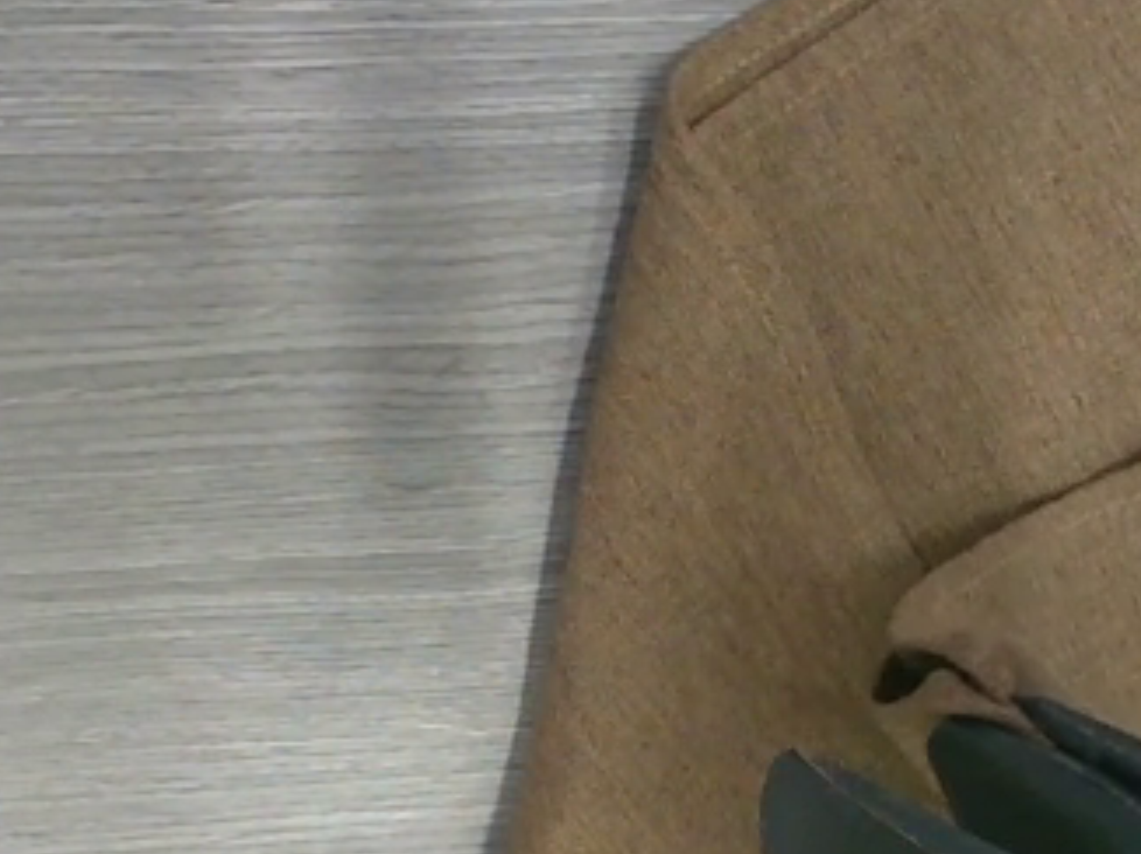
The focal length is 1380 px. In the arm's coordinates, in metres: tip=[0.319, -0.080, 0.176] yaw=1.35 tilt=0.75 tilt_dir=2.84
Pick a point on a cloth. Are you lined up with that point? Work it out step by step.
Cloth: at (1062, 348)
Where the gripper would land, going straight down: (317, 595)
Gap right in the image ≈ 0.171 m
Gap up in the image ≈ 0.057 m
Image right, in the arm's axes = (cos(yaw), sin(yaw)) = (cos(1.35), sin(1.35)) = (0.219, 0.976)
Image up, in the arm's axes = (-sin(yaw), cos(yaw)) = (-0.976, 0.219)
Move = gap right * image right + gap up * image up = 0.171 * (0.219, 0.976) + 0.057 * (-0.976, 0.219) = (-0.018, 0.179) m
Target = tip + move = (0.319, -0.080) + (-0.018, 0.179) = (0.301, 0.099) m
Distance to move = sqrt((-0.018)^2 + 0.179^2) = 0.180 m
Lined up (within 0.02 m)? 0.180 >= 0.02, so no
